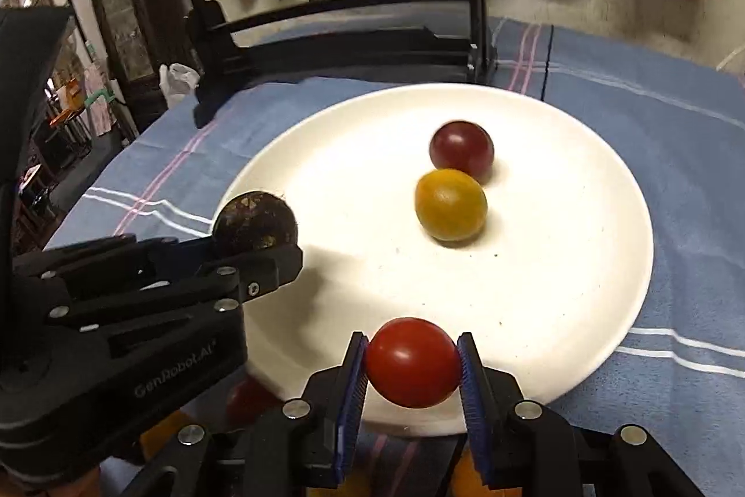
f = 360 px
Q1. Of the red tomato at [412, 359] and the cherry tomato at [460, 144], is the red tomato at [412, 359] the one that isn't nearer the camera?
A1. No

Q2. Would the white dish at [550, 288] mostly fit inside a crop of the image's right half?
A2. Yes

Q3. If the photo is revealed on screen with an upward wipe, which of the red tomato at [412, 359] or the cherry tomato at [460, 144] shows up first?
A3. The red tomato

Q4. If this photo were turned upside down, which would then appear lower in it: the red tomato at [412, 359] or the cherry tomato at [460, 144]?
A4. The cherry tomato

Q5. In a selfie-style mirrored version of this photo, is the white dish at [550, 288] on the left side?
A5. Yes

